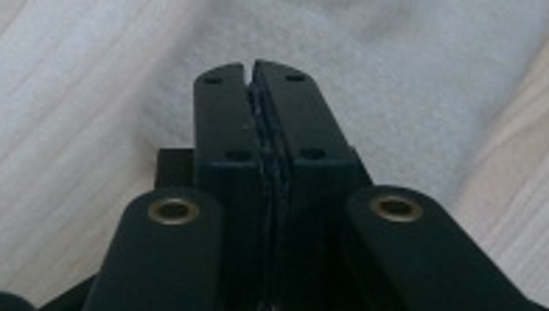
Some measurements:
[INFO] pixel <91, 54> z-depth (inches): 6.3
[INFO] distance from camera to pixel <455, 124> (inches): 6.6
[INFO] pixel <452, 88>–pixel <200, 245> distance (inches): 4.7
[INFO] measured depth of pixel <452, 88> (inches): 6.8
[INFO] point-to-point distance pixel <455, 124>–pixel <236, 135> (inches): 3.7
